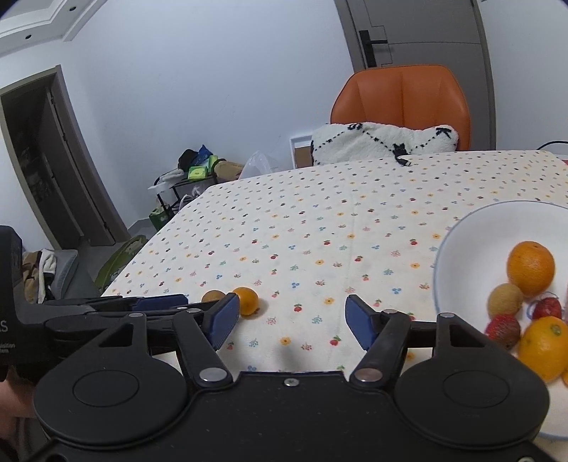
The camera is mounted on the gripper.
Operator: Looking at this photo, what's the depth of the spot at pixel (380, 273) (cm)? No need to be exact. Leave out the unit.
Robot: 22
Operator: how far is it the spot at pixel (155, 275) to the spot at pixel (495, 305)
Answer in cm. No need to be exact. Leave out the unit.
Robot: 35
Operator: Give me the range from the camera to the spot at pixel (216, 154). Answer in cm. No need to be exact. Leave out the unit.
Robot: 186
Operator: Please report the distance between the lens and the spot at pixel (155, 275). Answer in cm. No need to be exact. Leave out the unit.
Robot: 31
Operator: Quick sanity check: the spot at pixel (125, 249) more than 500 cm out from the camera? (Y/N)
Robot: N.
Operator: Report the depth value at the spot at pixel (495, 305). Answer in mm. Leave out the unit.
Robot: 127
